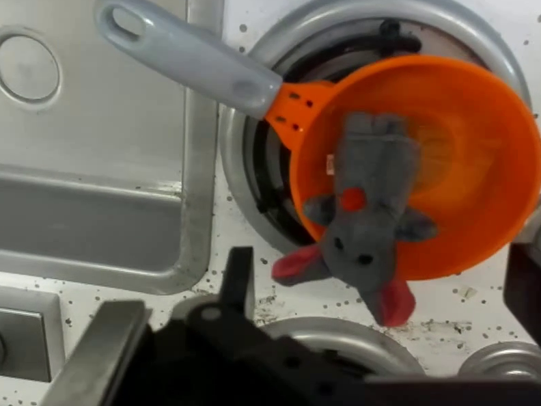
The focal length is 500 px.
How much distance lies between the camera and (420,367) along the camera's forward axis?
0.267 m

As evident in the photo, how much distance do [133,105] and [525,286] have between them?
0.760ft

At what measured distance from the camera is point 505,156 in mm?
181

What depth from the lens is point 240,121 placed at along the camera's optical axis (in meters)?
0.217

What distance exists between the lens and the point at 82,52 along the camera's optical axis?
28.9 centimetres

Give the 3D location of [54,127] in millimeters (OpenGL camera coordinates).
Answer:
(-130, 46, -311)

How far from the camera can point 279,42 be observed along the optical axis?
0.199 metres

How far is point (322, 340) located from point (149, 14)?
0.579ft

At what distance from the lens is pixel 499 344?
25.5 centimetres

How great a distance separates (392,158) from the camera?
175mm

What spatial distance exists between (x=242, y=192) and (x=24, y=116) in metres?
0.163

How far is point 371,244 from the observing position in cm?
17.4

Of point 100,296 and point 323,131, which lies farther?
point 100,296

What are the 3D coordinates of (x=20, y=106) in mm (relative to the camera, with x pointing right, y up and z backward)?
(-149, 58, -309)

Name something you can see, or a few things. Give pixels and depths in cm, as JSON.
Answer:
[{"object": "sink", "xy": [115, 113], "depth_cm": 30.2}, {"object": "burner", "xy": [339, 51], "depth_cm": 19.9}, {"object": "pot", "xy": [477, 169], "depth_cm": 19.4}, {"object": "mouse plush", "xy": [376, 182], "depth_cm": 17.7}]

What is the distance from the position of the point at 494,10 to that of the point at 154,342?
172 millimetres

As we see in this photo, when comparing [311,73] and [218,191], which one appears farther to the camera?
[218,191]

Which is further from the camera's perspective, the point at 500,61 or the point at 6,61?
the point at 6,61
